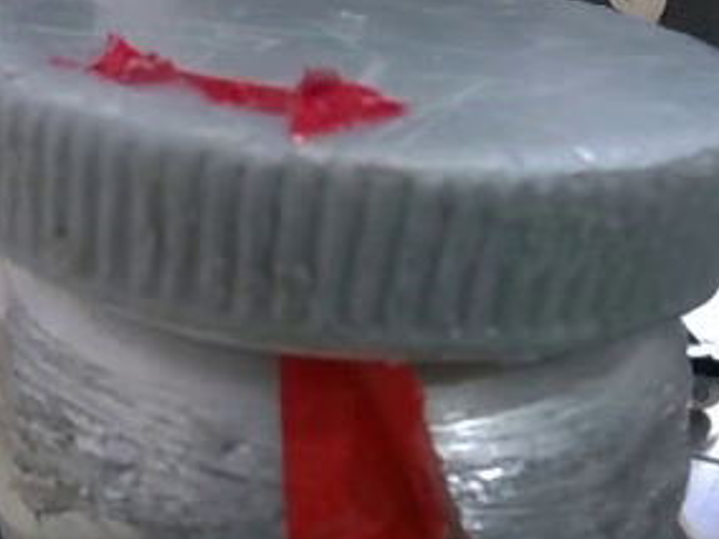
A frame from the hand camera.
depth from camera for pixel (244, 390)

0.054 m

From this vantage point, how far off is pixel (626, 535)?

0.060 m

How long would a straight line from pixel (24, 325) to pixel (234, 444) be?

0.015 m

Find the distance between pixel (36, 449) and the camera.

0.056 m

How far is pixel (565, 477) away from pixel (244, 390)?

0.019 m

